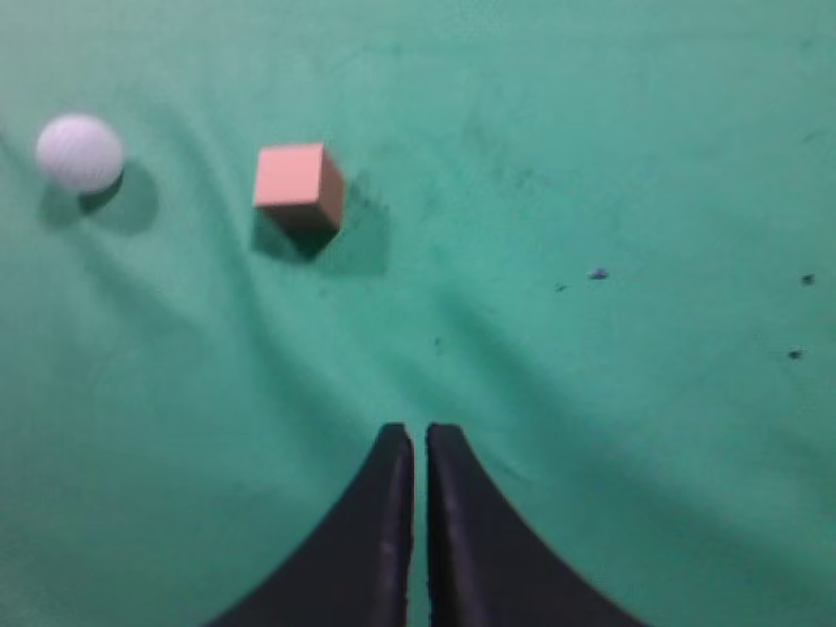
The axial distance from the jaws to the cube block located at (x=301, y=183) is 17.8 cm.
To line up with the cube block located at (x=301, y=183), the gripper must shift left.
